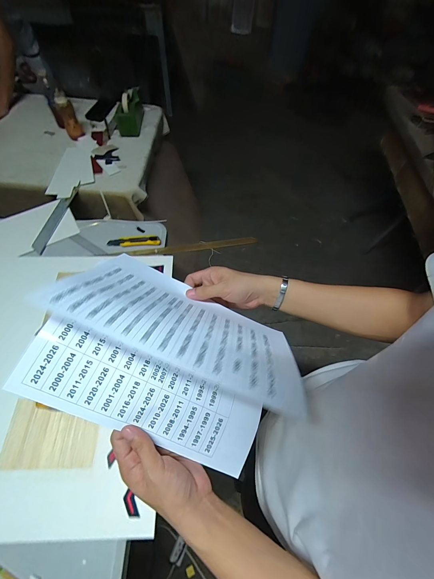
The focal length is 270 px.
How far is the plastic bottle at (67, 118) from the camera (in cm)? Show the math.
Endpoints: (56, 90), (78, 139)
Real span ≈ 21.2 cm
Span in the image = √((78 - 56)² + (139 - 90)²) = 54 px
Depth = focal length · real span / span in the image = 270 · 21.2 / 54 = 106.0 cm
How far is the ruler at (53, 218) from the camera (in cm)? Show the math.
Endpoints: (75, 187), (35, 253)
Real span ≈ 25.9 cm
Span in the image = √((75 - 35)² + (253 - 187)²) = 77 px
Depth = focal length · real span / span in the image = 270 · 25.9 / 77 = 90.8 cm
